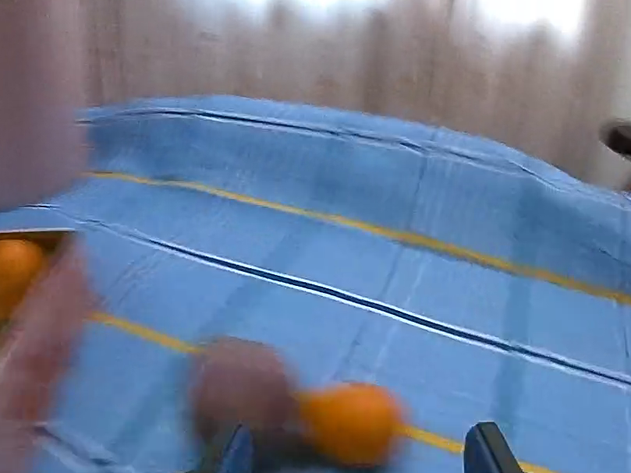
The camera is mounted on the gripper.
Suppose the robot spins its wrist half a turn around the camera's viewing axis. Would the purple fruit @ <245, 392> then appear left or right of the small orange @ <354, 423>? -> Right.
In the camera's image, would moving the purple fruit @ <245, 392> straight to the left head it toward the small orange @ <354, 423>? -> No.
